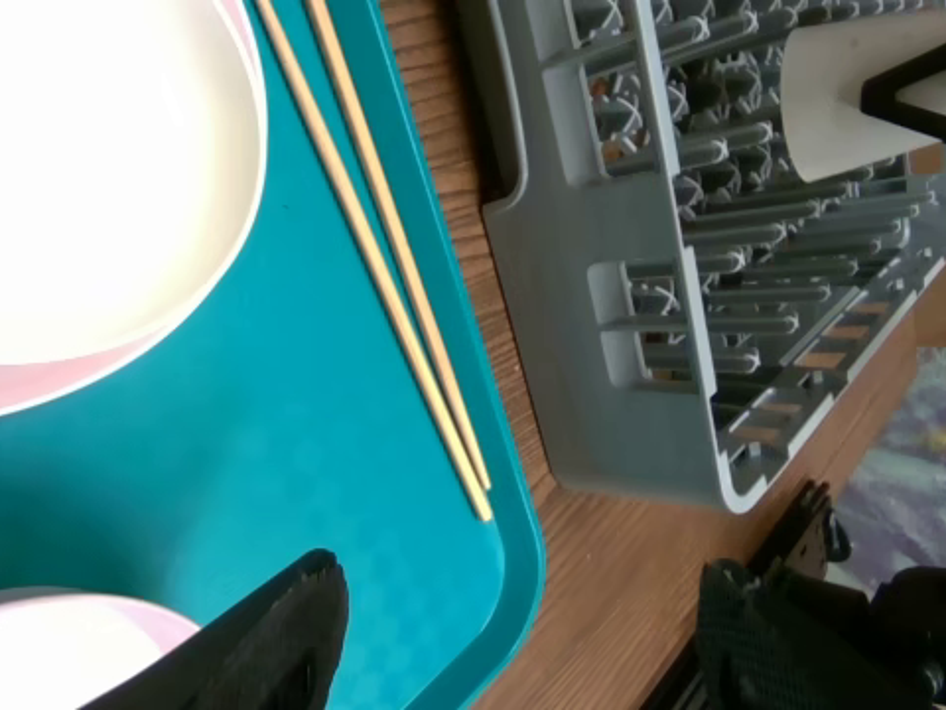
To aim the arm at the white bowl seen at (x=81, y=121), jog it 13.0 cm left and 5.2 cm up.
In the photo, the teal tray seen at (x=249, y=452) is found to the left of the gripper.
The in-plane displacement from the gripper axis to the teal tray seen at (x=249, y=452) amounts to 10.0 cm left and 6.2 cm down.
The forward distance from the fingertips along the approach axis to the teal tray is 12.3 cm.
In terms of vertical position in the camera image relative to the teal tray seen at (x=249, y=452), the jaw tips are further down.
